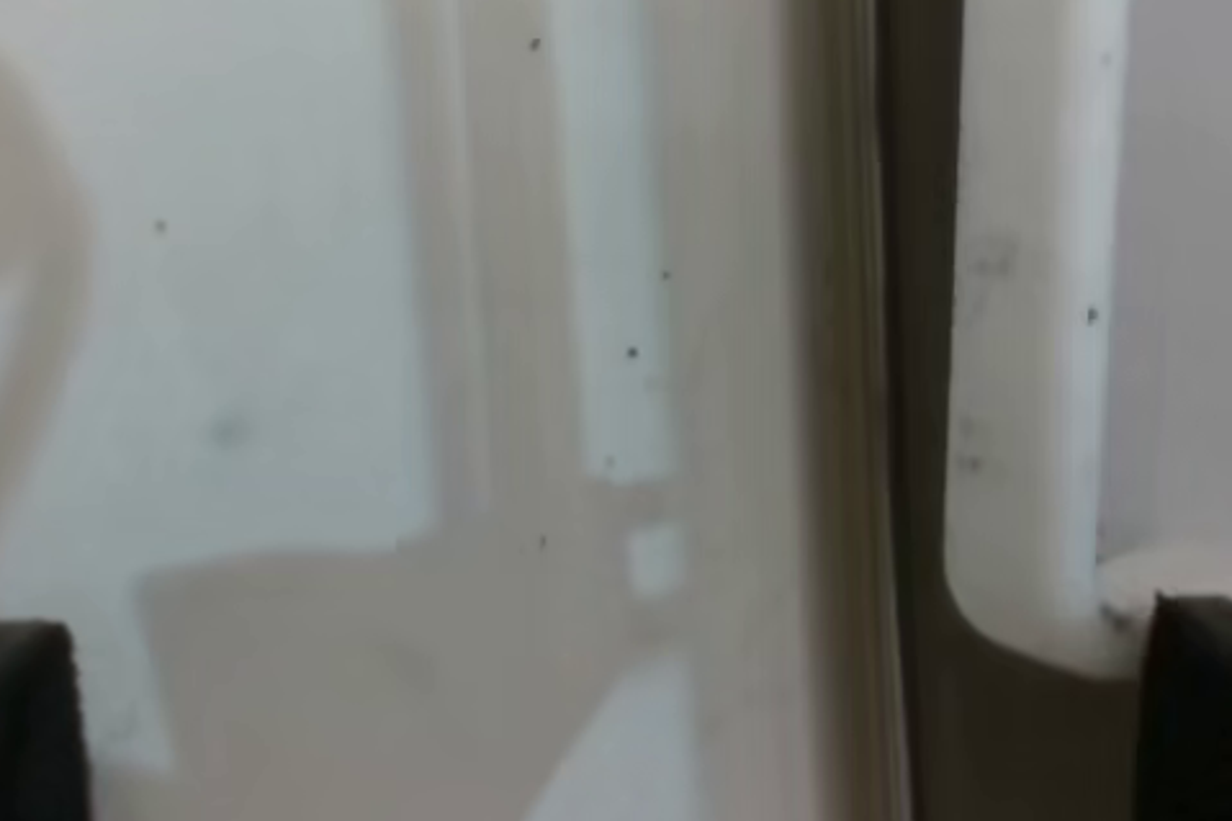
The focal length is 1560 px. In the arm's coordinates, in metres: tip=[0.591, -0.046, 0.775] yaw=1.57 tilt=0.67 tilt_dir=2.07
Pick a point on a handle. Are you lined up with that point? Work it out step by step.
Handle: pixel (1037, 184)
Spot straight below the gripper: (328, 554)
Gap right in the picture ~ 0.025 m
Gap up in the picture ~ 0.038 m
Picture right, in the arm's axes = (cos(yaw), sin(yaw)) = (cos(1.57), sin(1.57)) = (0.001, 1.000)
Picture up, in the arm's axes = (-sin(yaw), cos(yaw)) = (-1.000, 0.001)
Move = gap right * picture right + gap up * picture up = 0.025 * (0.001, 1.000) + 0.038 * (-1.000, 0.001) = (-0.038, 0.025) m
Goal = tip + move = (0.591, -0.046) + (-0.038, 0.025) = (0.553, -0.021) m
Distance to move = sqrt((-0.038)**2 + 0.025**2) = 0.045 m
Lined up (within 0.02 m)? 0.045 >= 0.02, so no
